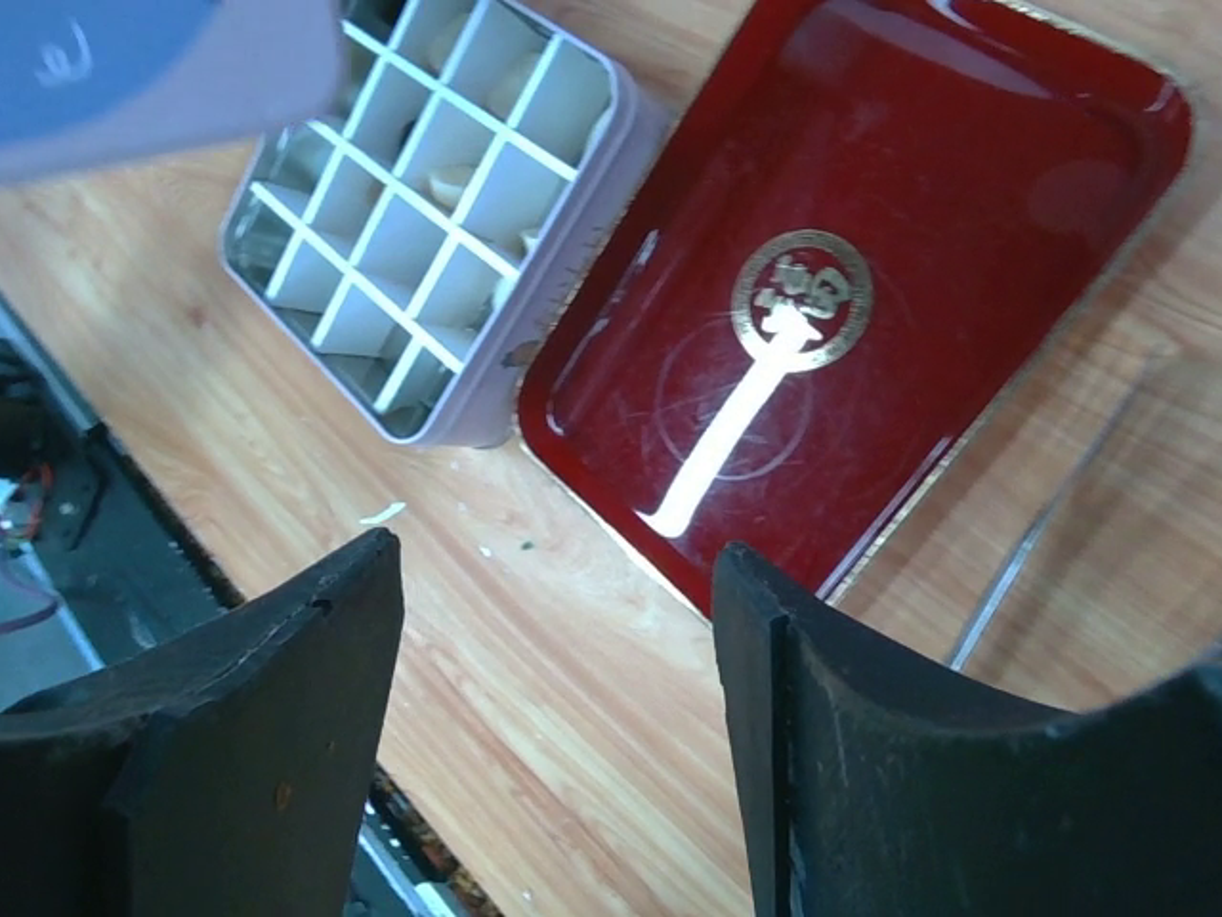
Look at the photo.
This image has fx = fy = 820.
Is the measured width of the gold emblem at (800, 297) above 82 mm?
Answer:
No
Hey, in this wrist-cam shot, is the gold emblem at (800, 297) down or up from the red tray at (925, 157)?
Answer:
Down
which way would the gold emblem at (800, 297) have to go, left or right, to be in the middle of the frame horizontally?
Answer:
Left
